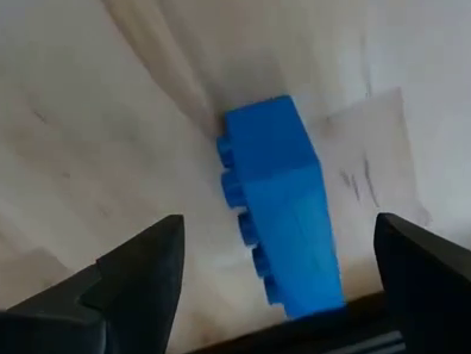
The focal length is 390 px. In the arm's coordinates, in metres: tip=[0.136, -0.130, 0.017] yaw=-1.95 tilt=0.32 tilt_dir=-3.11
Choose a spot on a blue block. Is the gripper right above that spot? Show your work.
Blue block: pixel (272, 184)
Going straight down, the gripper lands at: (277, 231)
Error right in the picture ≈ -0.003 m
Error up in the picture ≈ 0.017 m
Picture right, in the arm's axes = (cos(yaw), sin(yaw)) = (cos(-1.95), sin(-1.95)) = (-0.370, -0.929)
Picture up, in the arm's axes = (-sin(yaw), cos(yaw)) = (0.929, -0.370)
Move = error right · picture right + error up · picture up = -0.003 · (-0.370, -0.929) + 0.017 · (0.929, -0.370) = (0.017, -0.004) m
New position = tip + move = (0.136, -0.130) + (0.017, -0.004) = (0.153, -0.134) m
Length of the move = √(0.017² + (-0.004)²) = 0.017 m
Lined up (within 0.02 m)? 0.017 < 0.02, so yes
